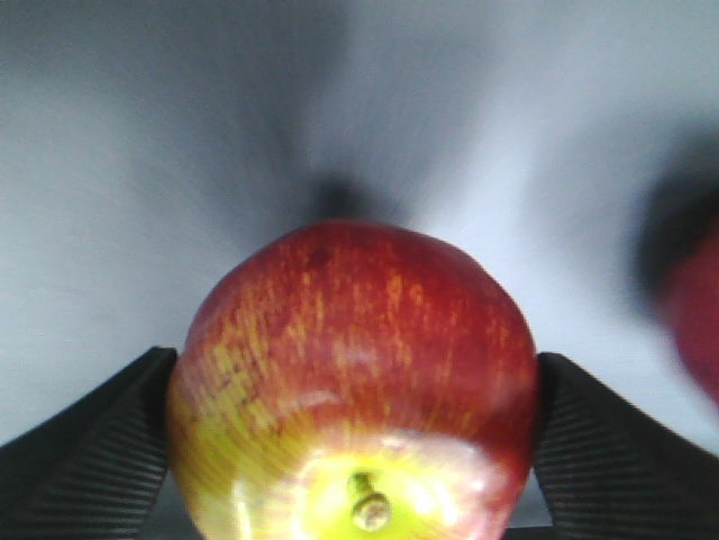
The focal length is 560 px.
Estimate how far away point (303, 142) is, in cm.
18.6
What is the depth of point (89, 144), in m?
0.182
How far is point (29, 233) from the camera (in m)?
0.192
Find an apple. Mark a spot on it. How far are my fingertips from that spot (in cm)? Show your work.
Where the fingertips would meet: at (360, 393), depth ≈ 12.0 cm
Apple: at (353, 393), depth ≈ 9.0 cm
Forward = object depth - fingertip depth = 9.0 - 12.0 = -3.0 cm
Right of the fingertips ≈ -0.1 cm
Down from the fingertips ≈ -0.8 cm
Total distance = √(forward² + right² + down²) = √((-3.0)² + (-0.1)² + (-0.8)²) = 3.1 cm
